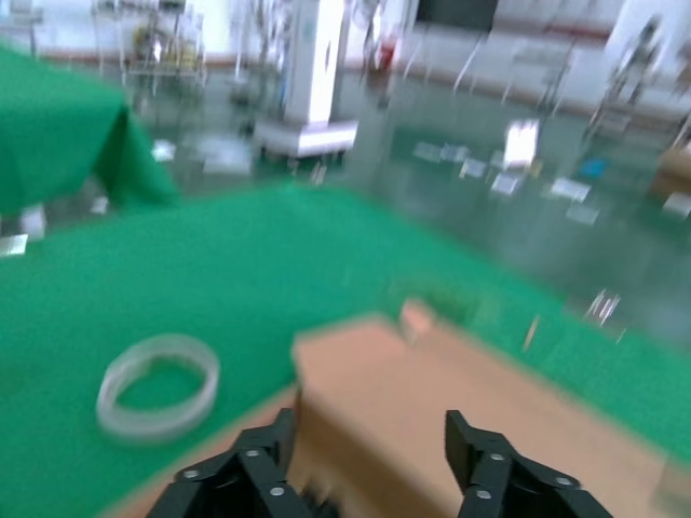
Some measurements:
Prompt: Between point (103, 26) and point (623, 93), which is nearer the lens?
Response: Point (103, 26).

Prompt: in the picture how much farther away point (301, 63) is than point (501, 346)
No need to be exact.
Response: 2.2 m.

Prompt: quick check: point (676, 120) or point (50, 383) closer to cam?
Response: Point (50, 383).

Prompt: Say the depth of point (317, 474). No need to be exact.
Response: 0.3 m.

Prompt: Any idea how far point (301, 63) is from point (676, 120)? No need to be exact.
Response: 4.8 m.

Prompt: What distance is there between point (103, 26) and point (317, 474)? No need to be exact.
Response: 5.3 m.

